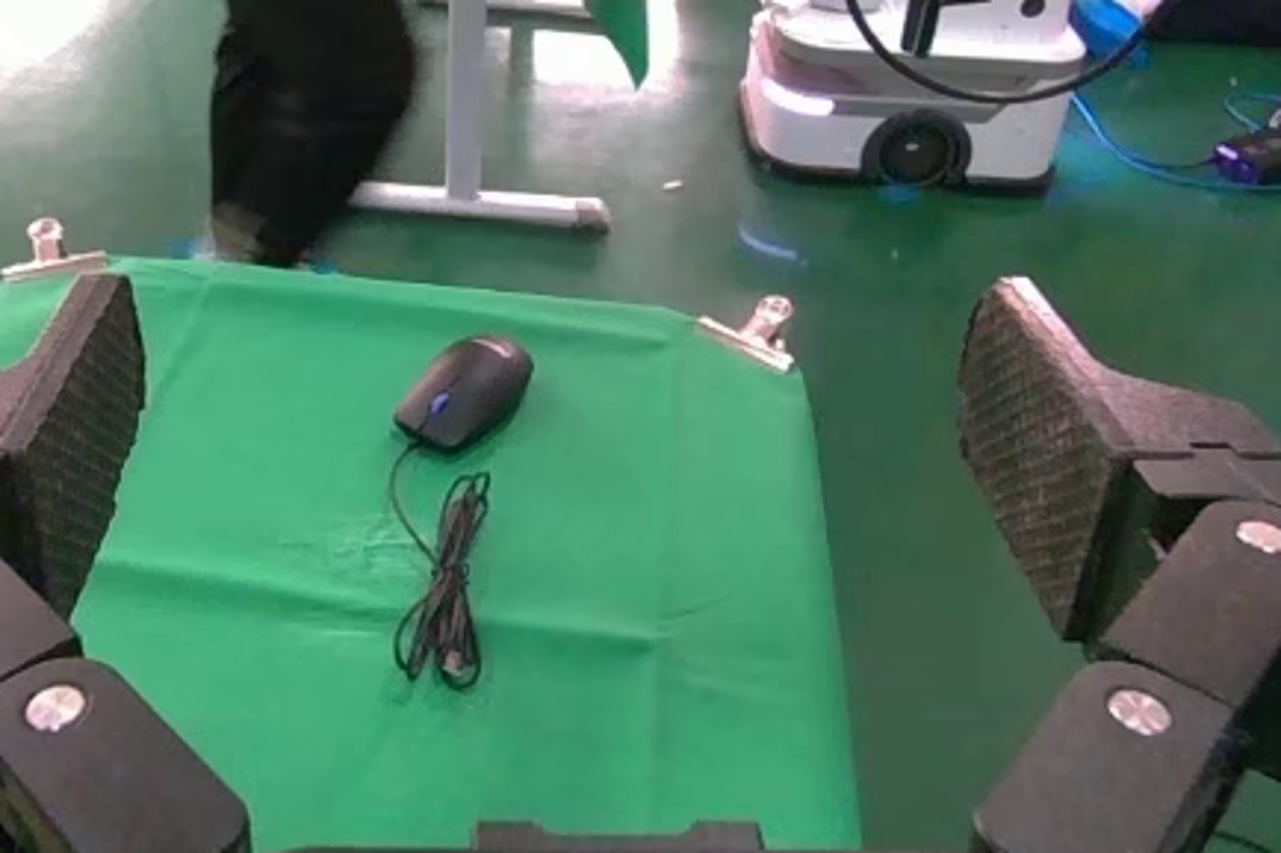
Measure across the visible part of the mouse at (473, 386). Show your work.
Actual span: about 9.4 cm
Opposite edges: (425, 447), (510, 341)
Span in pixels = sqrt((510 - 425)^2 + (447 - 341)^2) = 136 px
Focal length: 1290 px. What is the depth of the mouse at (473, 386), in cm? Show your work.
Distance from the camera = focal length * actual span / span in pixels = 1290 * 9.4 / 136 = 89.2 cm
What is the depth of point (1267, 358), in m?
2.11
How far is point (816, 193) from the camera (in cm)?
253.6
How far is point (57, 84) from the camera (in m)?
2.81
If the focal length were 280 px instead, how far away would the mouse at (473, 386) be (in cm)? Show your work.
Distance from the camera = focal length * actual span / span in pixels = 280 * 9.4 / 136 = 19.4 cm
